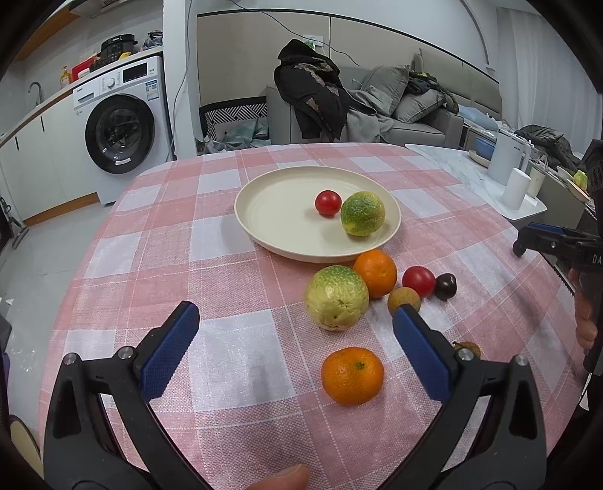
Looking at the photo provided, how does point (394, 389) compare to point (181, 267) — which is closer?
point (394, 389)

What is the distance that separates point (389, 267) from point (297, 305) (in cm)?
9.6

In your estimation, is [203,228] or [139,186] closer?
[203,228]

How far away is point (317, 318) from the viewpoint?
0.568ft

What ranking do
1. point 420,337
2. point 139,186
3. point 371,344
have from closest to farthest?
point 420,337 < point 371,344 < point 139,186

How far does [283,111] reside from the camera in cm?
129.1

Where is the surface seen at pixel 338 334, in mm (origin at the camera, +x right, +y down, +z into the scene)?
(39, 88, 193)

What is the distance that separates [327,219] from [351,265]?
0.290ft

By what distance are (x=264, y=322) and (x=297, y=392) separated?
73 millimetres

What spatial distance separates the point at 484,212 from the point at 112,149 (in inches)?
69.19

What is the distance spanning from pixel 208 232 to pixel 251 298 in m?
0.129

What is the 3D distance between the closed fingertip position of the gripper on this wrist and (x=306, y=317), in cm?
8.8

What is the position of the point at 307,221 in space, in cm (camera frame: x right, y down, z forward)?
(1.7, -2.0, 31.7)

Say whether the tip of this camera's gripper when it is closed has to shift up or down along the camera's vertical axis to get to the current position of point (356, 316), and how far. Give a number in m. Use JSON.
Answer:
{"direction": "down", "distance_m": 0.027}

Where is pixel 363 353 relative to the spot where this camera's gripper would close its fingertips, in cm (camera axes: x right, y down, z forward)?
(4.9, 4.9, 1.5)

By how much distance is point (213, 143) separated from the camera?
4.638 ft

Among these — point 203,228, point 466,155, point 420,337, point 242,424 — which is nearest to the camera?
point 420,337

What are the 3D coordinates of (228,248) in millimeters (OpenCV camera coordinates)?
(-83, 15, 279)

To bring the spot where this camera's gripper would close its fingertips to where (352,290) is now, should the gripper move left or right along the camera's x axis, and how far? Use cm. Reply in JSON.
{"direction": "right", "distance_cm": 4.4}

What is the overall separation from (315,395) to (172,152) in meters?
1.458

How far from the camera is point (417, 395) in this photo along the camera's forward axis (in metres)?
0.140

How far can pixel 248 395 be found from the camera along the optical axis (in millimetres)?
148

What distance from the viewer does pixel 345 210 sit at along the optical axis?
275 millimetres

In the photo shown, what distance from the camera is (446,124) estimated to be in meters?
1.497

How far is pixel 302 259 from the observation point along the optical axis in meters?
0.239

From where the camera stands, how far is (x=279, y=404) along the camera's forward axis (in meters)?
0.143

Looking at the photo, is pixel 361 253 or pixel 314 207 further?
pixel 314 207
